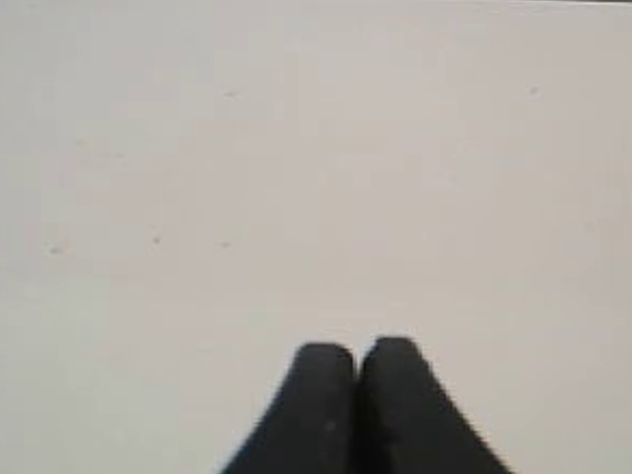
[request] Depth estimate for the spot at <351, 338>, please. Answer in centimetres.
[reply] The depth is 40.9 centimetres.
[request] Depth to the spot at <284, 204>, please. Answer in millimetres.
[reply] It's roughly 480 millimetres from the lens.
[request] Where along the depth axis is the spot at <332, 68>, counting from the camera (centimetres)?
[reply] It's about 58.8 centimetres away.
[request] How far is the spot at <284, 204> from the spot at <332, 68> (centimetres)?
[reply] Straight line: 13.6 centimetres.
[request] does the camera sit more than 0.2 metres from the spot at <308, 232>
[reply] Yes
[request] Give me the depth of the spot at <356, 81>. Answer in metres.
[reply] 0.576 metres.
